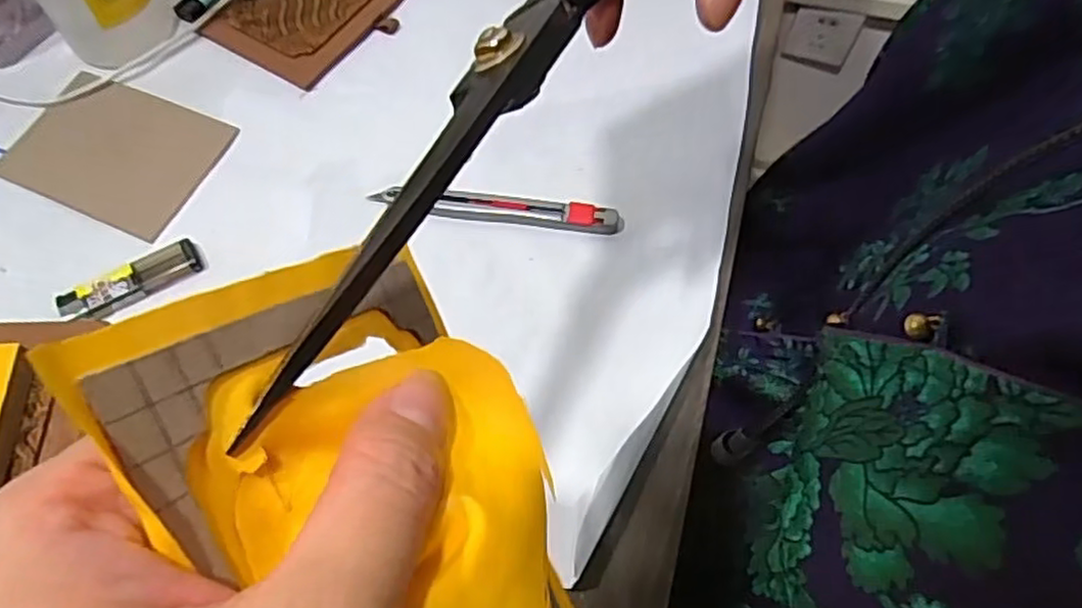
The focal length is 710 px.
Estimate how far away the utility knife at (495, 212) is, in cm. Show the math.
Opposite edges: (369, 195), (623, 223)
Real size across the view: about 15.3 cm
Size in the image = sqrt((623 - 369)^2 + (223 - 195)^2) = 256 px
Depth = focal length * real size / size in the image = 710 * 15.3 / 256 = 42.4 cm
